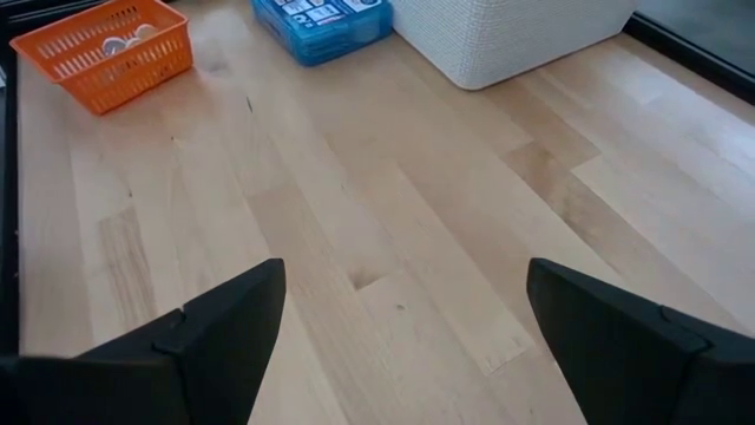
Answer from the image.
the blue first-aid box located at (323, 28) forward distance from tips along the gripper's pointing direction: 0.387 m
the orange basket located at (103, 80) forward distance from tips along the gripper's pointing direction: 0.318 m
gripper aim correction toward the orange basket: left 0.293 m, up 0.045 m
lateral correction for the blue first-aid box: left
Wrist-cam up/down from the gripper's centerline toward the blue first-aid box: up
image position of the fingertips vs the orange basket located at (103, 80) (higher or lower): lower
